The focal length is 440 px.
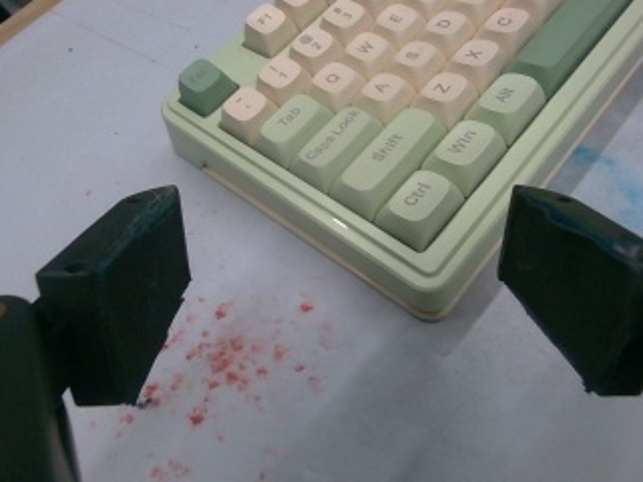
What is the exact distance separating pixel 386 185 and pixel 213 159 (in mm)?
77

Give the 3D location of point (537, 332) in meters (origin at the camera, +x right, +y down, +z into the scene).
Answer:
(0.064, 0.027, 0.128)

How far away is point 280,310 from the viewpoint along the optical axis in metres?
0.15

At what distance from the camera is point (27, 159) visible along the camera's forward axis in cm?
24.1

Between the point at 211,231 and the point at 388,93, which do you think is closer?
the point at 388,93

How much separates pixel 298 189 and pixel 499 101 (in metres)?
0.07

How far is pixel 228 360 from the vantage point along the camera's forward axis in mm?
149

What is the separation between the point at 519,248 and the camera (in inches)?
3.71

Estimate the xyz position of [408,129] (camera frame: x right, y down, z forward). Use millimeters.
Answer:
(28, -36, 141)

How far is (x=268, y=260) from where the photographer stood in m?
0.17

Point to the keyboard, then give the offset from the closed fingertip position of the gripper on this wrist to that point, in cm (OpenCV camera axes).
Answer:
(418, 131), offset (2.6, -3.1, 3.2)

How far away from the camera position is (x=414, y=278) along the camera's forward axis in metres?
0.12

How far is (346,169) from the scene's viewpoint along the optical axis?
13.9 cm

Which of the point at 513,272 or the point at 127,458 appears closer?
the point at 513,272

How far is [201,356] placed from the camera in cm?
15.2

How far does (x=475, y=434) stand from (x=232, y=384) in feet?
0.25

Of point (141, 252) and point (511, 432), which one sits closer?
point (141, 252)

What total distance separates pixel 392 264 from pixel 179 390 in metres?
0.08
